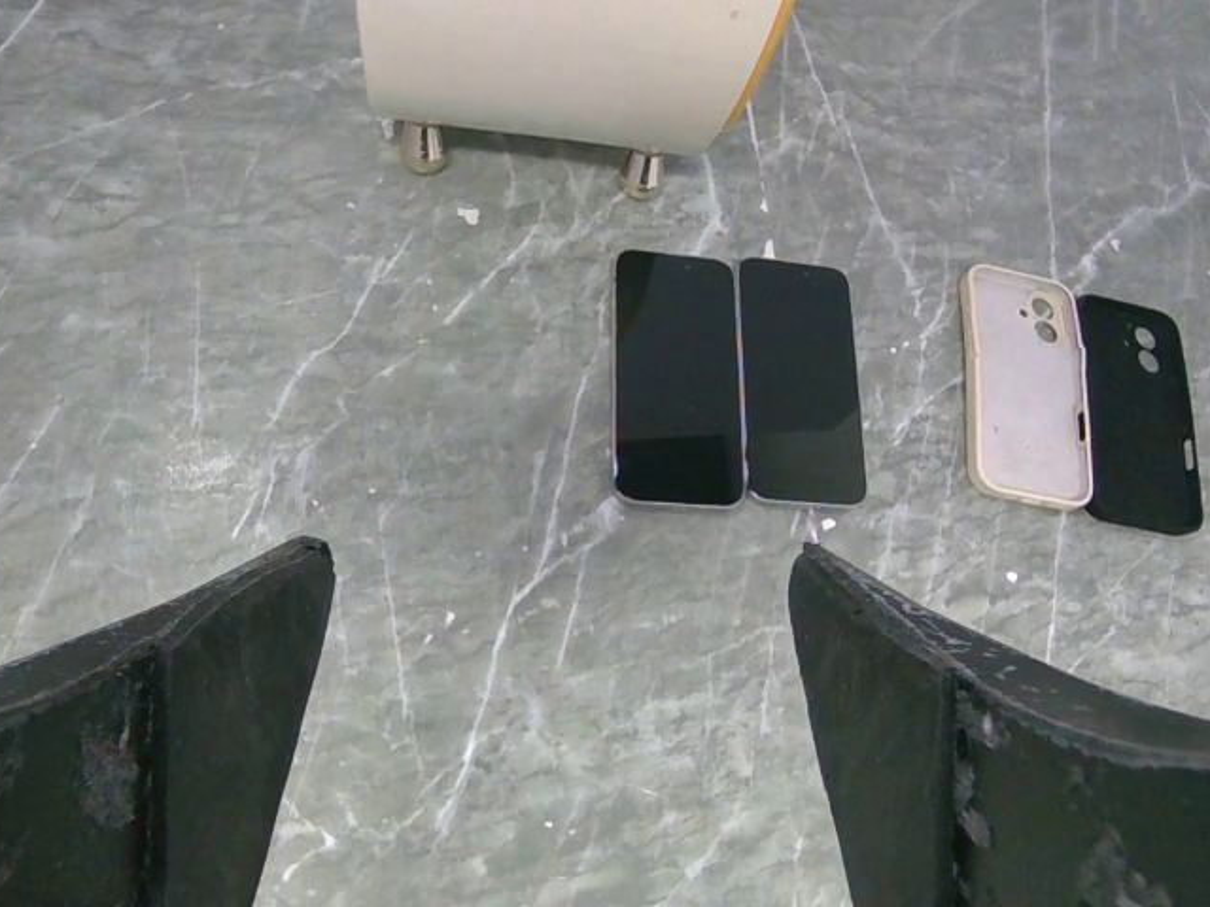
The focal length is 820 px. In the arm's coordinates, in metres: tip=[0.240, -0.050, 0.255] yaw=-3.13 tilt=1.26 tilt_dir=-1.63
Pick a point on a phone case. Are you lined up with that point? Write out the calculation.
Phone case: pixel (1025, 369)
Going straight down, the gripper lands at: (459, 684)
Error right in the image ≈ 0.329 m
Error up in the image ≈ 0.193 m
Image right, in the arm's axes = (cos(yaw), sin(yaw)) = (cos(-3.13), sin(-3.13)) = (-1.000, -0.012)
Image up, in the arm's axes = (-sin(yaw), cos(yaw)) = (0.012, -1.000)
Move = error right × image right + error up × image up = 0.329 × (-1.000, -0.012) + 0.193 × (0.012, -1.000) = (-0.327, -0.197) m
Target = tip + move = (0.240, -0.050) + (-0.327, -0.197) = (-0.087, -0.247) m
Distance to move = √((-0.327)² + (-0.197)²) = 0.382 m
Lined up (within 0.02 m)? 0.382 ≥ 0.02, so no
